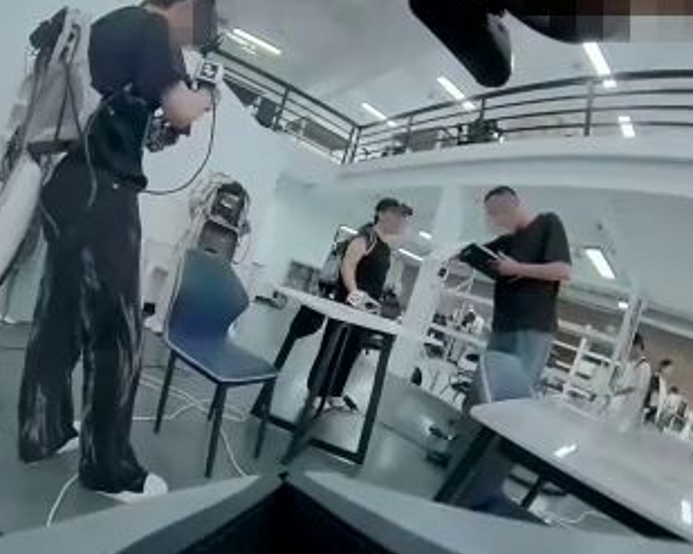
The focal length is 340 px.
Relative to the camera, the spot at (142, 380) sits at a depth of 1.7 m.
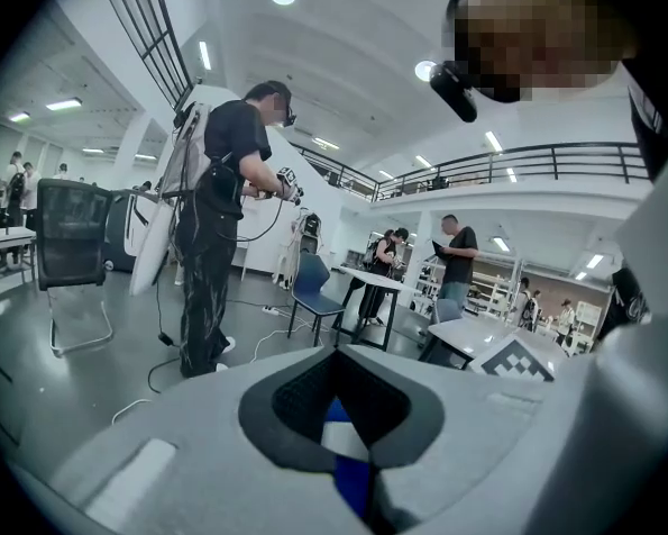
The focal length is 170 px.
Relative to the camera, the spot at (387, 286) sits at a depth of 1.5 m.
